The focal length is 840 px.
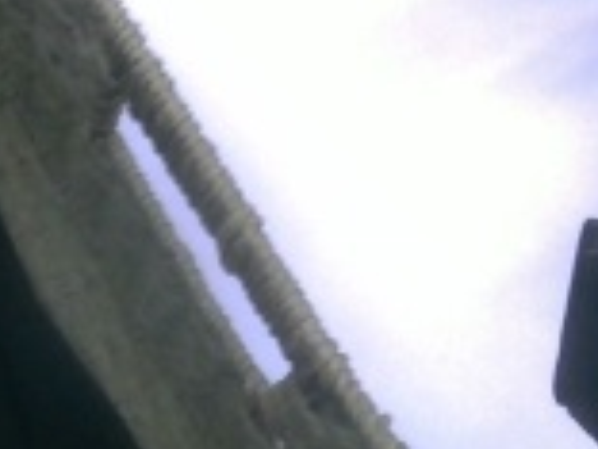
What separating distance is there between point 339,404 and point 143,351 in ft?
0.374

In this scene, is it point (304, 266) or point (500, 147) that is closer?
point (304, 266)

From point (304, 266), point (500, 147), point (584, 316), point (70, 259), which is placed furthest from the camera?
point (500, 147)

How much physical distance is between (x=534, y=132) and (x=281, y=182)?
0.121m

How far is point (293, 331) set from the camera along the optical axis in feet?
0.573

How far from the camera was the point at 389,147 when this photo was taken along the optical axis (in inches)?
13.91

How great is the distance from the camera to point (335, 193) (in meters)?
0.336

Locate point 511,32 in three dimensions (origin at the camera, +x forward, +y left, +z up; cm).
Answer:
(40.2, -9.3, 8.7)

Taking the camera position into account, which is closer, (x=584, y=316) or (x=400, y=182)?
(x=584, y=316)

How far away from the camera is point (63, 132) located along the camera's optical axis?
0.844 ft

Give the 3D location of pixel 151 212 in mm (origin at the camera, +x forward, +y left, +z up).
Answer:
(221, 40, 3)

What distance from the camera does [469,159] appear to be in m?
0.365

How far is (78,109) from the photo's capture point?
23.3 cm

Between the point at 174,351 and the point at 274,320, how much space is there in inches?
3.18

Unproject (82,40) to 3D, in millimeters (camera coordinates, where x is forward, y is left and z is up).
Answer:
(203, 55, 47)

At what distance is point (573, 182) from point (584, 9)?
9.6cm

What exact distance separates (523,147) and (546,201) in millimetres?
25

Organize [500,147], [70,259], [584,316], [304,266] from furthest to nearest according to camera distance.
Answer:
[500,147]
[304,266]
[70,259]
[584,316]

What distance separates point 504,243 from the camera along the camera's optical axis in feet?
1.162

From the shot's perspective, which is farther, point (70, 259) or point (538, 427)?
point (538, 427)

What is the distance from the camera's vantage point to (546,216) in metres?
0.367

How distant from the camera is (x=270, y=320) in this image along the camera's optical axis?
0.593ft

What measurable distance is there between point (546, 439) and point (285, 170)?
0.447ft
